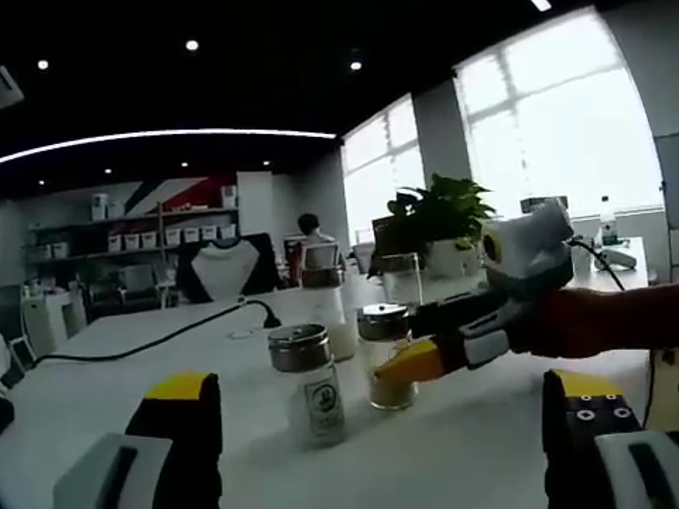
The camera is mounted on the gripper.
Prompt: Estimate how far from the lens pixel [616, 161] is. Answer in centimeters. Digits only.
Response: 134.4

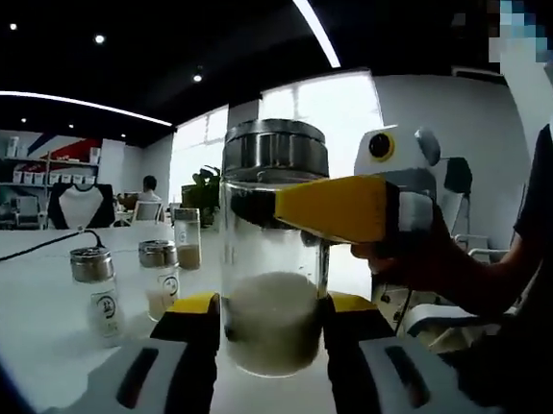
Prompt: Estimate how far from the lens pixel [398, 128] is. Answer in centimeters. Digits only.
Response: 13.9

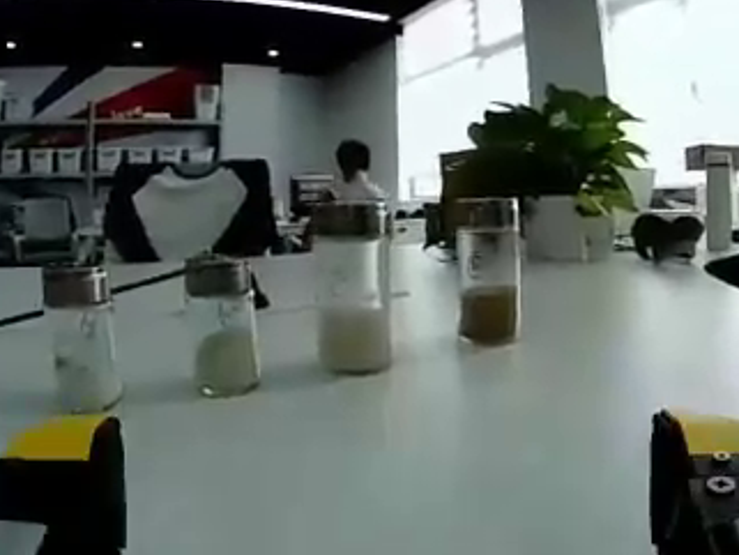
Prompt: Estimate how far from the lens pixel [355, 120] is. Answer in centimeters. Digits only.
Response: 500.4

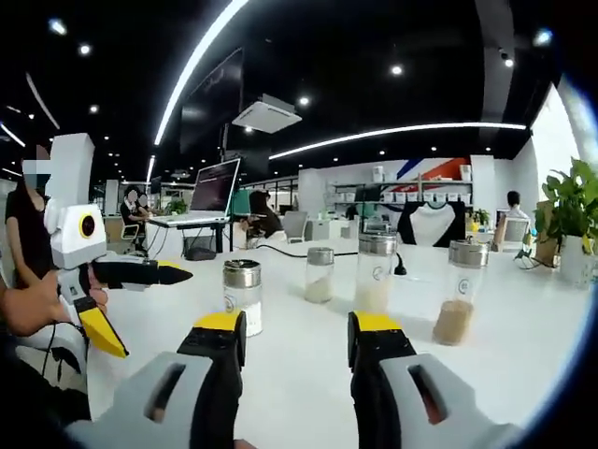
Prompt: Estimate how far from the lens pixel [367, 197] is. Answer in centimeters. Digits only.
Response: 368.0

